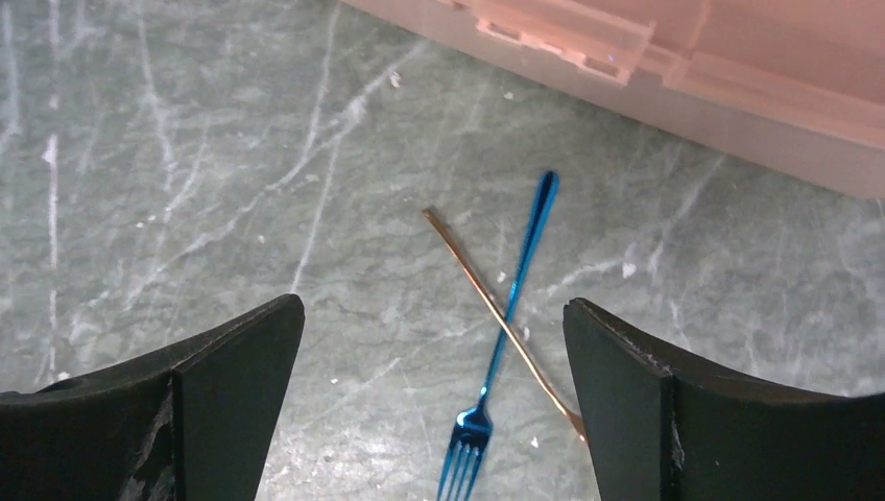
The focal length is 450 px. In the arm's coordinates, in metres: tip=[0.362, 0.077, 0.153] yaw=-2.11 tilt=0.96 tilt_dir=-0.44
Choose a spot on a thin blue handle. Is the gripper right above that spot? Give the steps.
Thin blue handle: at (548, 183)
Where the gripper would land: (475, 295)
Error right in the picture: about 0.047 m
Error up in the picture: about 0.071 m
Picture right, in the arm's axes = (cos(yaw), sin(yaw)) = (cos(-2.11), sin(-2.11)) = (-0.513, -0.858)
Picture up, in the arm's axes = (-sin(yaw), cos(yaw)) = (0.858, -0.513)
Move = error right * picture right + error up * picture up = 0.047 * (-0.513, -0.858) + 0.071 * (0.858, -0.513) = (0.037, -0.077) m
Target = tip + move = (0.362, 0.077) + (0.037, -0.077) = (0.399, 0.000) m
Distance to move = sqrt(0.037^2 + (-0.077)^2) = 0.085 m
Lined up (within 0.02 m)? 0.085 >= 0.02, so no
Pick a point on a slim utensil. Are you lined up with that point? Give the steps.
Slim utensil: at (456, 249)
Where the gripper would land: (475, 295)
Error right in the picture: about -0.012 m
Error up in the picture: about 0.029 m
Picture right, in the arm's axes = (cos(yaw), sin(yaw)) = (cos(-2.11), sin(-2.11)) = (-0.513, -0.858)
Picture up, in the arm's axes = (-sin(yaw), cos(yaw)) = (0.858, -0.513)
Move = error right * picture right + error up * picture up = -0.012 * (-0.513, -0.858) + 0.029 * (0.858, -0.513) = (0.031, -0.005) m
Target = tip + move = (0.362, 0.077) + (0.031, -0.005) = (0.393, 0.072) m
Distance to move = sqrt(0.031^2 + (-0.005)^2) = 0.031 m
Lined up (within 0.02 m)? 0.031 >= 0.02, so no
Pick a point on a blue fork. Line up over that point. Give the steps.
Blue fork: at (471, 433)
Where the gripper would land: (475, 295)
Error right in the picture: about -0.003 m
Error up in the picture: about -0.087 m
Picture right, in the arm's axes = (cos(yaw), sin(yaw)) = (cos(-2.11), sin(-2.11)) = (-0.513, -0.858)
Picture up, in the arm's axes = (-sin(yaw), cos(yaw)) = (0.858, -0.513)
Move = error right * picture right + error up * picture up = -0.003 * (-0.513, -0.858) + (-0.087) * (0.858, -0.513) = (-0.073, 0.047) m
Target = tip + move = (0.362, 0.077) + (-0.073, 0.047) = (0.289, 0.124) m
Distance to move = sqrt((-0.073)^2 + 0.047^2) = 0.087 m
Lined up before the move (within 0.02 m)? 0.087 >= 0.02, so no
